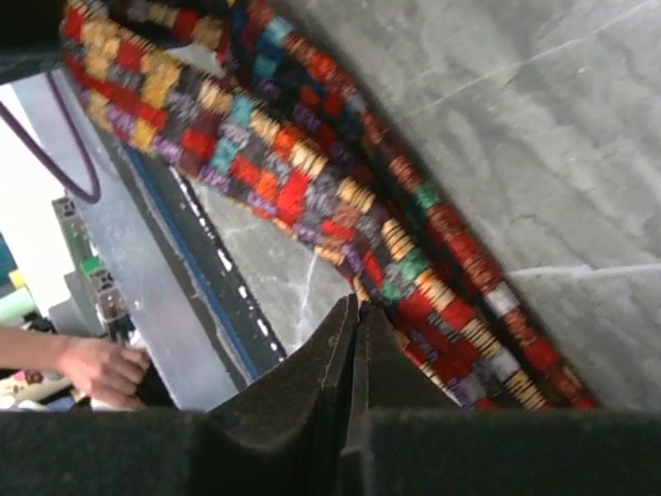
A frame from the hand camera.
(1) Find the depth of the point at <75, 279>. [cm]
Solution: 100.3 cm
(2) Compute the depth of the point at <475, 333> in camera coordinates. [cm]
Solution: 13.0 cm
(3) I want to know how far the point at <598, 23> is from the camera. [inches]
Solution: 3.4 in
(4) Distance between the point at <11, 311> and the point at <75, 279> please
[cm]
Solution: 149.3 cm
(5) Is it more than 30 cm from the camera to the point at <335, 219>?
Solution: no
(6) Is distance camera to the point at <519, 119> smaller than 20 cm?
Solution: yes
